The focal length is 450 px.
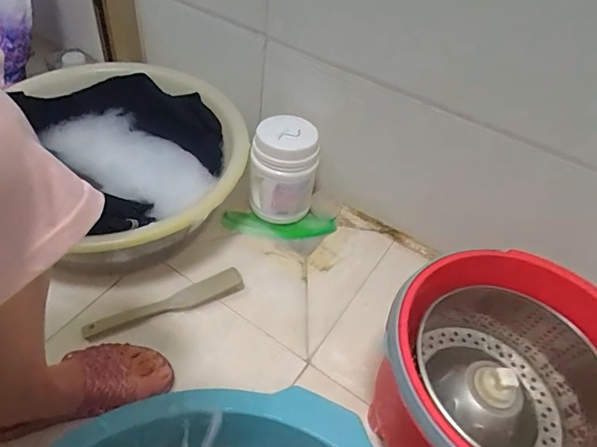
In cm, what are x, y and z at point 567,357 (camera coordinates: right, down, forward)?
(29.6, 14.8, 51.1)

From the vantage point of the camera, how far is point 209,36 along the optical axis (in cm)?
77.2

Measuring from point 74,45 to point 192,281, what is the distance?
25.43 inches

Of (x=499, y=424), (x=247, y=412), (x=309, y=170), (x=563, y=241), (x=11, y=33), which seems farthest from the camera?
(x=11, y=33)

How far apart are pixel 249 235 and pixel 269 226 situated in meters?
0.040

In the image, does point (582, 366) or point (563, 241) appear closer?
point (582, 366)

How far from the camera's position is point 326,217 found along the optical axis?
0.814 m

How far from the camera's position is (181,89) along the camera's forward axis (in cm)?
78.1

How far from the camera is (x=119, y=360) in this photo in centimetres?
54.7

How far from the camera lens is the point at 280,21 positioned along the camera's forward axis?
64.7 centimetres

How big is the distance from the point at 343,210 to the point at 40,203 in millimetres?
590

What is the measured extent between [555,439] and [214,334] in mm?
422

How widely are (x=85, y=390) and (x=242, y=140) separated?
42.4 centimetres

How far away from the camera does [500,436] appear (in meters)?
0.462

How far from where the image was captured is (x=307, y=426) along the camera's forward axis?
1.225ft

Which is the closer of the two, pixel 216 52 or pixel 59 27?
pixel 216 52

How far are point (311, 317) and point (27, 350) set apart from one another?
14.58 inches

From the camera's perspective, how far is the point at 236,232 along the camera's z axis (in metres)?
0.768

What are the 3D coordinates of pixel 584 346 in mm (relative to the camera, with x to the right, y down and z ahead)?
(303, 131, 494)

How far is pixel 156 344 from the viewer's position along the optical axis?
608 millimetres

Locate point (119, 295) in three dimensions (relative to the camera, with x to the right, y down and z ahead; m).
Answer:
(-0.267, 0.107, 0.648)

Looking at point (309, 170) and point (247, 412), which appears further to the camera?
point (309, 170)

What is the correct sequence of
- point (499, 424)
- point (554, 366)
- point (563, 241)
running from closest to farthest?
point (499, 424) < point (554, 366) < point (563, 241)
